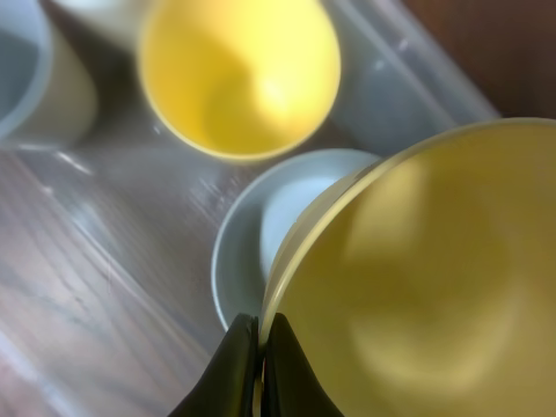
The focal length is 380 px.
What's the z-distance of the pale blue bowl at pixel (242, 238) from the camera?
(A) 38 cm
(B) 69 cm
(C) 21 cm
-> (C)
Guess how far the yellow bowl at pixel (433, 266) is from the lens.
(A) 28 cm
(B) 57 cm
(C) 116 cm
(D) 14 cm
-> (D)
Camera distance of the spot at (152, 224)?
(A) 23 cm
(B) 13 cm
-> (A)
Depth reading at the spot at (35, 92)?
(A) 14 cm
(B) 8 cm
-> (A)
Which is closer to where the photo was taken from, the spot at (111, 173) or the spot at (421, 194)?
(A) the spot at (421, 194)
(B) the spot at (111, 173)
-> (A)
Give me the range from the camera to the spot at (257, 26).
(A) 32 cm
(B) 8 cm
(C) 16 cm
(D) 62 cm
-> (C)
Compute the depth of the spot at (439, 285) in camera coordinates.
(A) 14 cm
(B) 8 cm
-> (A)
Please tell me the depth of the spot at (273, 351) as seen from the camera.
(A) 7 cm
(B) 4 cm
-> (A)
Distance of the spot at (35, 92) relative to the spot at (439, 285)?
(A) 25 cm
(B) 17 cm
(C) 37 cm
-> (B)
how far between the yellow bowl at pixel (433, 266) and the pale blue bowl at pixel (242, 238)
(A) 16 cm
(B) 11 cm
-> (B)
